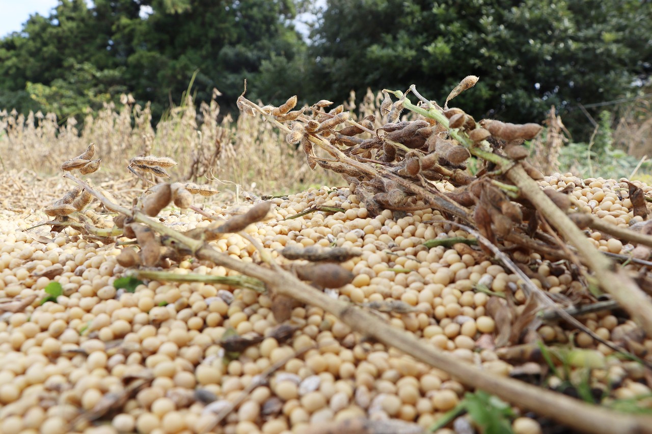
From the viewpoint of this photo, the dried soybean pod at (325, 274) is 30.6 cm away.
